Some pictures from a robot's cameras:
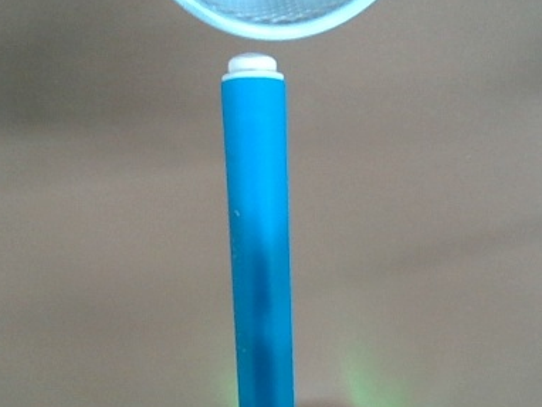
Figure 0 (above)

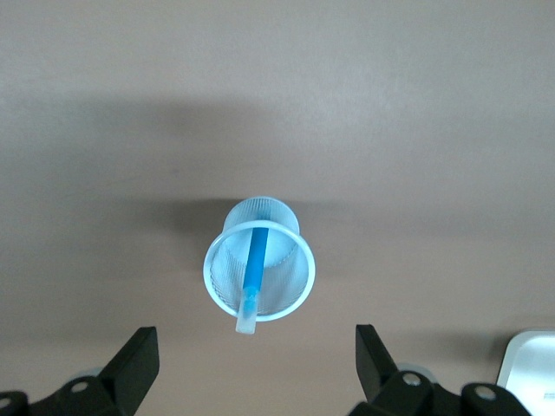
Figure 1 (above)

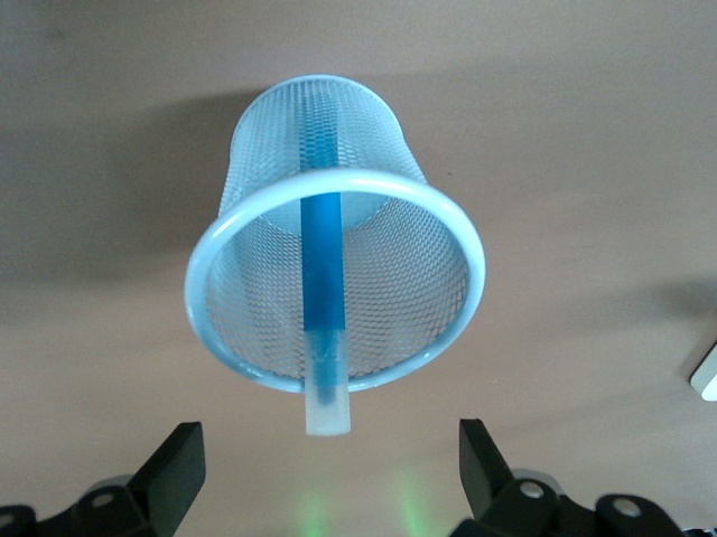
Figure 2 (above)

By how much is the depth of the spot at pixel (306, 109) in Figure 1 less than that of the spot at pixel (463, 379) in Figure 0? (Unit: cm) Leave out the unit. 26.7
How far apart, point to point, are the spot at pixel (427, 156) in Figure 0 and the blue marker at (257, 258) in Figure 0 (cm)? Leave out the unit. 25.9
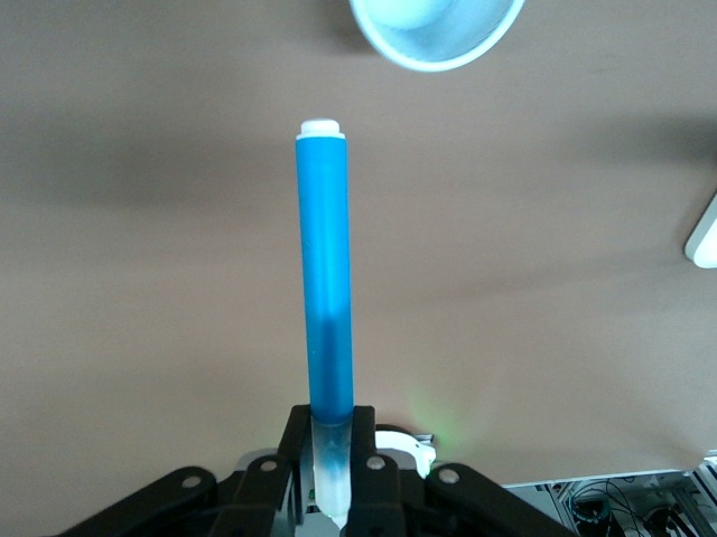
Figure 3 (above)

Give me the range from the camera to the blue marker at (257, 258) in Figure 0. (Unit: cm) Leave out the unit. 12.8
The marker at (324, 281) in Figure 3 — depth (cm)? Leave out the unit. 12.8
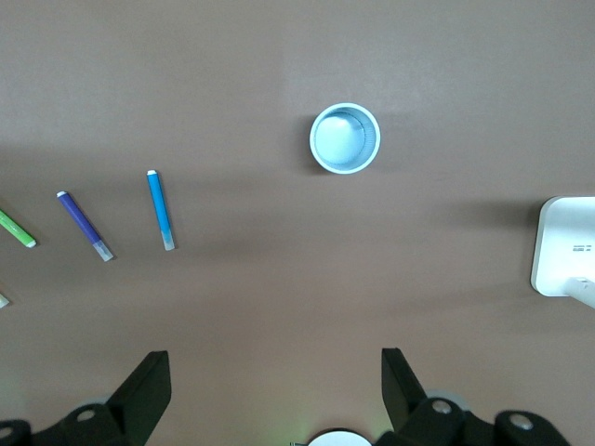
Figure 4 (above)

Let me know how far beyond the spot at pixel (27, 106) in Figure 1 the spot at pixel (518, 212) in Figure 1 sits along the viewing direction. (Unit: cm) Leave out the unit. 6.1
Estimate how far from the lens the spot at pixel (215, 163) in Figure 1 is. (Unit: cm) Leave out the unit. 33.9
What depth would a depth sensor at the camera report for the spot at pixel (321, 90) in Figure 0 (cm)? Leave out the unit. 31.8
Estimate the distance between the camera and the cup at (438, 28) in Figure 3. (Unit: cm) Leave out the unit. 28.3
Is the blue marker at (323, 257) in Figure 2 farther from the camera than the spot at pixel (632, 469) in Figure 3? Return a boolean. false
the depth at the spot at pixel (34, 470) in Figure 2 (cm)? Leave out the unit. 32.9
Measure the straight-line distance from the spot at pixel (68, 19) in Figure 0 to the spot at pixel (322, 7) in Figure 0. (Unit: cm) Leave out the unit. 14.4
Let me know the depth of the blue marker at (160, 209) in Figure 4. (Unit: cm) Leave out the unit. 57.9
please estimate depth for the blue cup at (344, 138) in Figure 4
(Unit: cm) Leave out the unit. 55.1
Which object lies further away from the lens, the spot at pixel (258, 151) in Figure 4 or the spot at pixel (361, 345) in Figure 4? spot at pixel (361, 345) in Figure 4
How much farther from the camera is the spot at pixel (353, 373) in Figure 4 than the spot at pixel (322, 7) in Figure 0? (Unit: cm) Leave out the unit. 47.3
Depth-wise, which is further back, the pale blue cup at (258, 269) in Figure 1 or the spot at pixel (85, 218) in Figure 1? spot at pixel (85, 218) in Figure 1
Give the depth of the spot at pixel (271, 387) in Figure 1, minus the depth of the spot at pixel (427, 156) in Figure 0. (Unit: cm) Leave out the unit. 6.6
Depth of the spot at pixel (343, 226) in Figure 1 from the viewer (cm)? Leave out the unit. 36.8
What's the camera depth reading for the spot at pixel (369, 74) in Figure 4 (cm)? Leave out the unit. 53.2
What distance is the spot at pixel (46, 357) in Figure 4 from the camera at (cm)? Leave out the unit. 66.7
